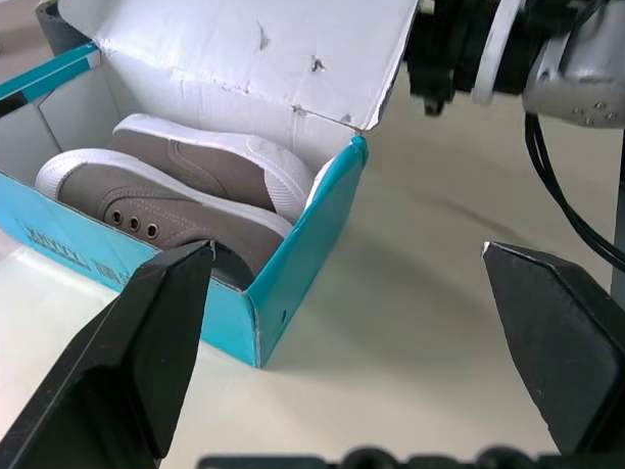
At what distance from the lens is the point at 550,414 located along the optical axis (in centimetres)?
7.5

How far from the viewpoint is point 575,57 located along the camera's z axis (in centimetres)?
18.3

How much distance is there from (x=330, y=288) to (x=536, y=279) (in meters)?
0.175

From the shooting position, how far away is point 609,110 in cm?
18.6

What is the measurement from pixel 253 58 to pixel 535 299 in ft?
0.753

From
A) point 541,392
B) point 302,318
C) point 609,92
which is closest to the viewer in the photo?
point 541,392

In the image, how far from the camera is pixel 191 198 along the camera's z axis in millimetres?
222

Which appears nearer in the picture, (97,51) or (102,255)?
(102,255)

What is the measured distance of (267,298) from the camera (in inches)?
6.79

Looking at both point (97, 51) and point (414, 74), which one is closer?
point (414, 74)

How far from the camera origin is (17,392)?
0.215 meters

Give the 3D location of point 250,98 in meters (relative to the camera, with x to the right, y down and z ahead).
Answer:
(-0.040, -0.087, 0.259)

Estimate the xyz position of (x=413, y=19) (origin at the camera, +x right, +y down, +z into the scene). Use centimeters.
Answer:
(5.2, -11.1, 20.6)

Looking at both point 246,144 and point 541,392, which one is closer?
point 541,392

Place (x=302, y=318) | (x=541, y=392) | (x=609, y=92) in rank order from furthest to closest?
1. (x=302, y=318)
2. (x=609, y=92)
3. (x=541, y=392)

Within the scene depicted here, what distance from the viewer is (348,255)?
0.266 meters

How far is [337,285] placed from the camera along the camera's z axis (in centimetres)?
25.2

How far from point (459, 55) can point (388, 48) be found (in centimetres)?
3.7

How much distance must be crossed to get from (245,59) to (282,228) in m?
0.117

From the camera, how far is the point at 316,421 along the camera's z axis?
0.197 metres

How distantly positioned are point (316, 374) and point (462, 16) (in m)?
0.197

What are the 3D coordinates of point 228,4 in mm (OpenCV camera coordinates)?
(-54, -149, 260)
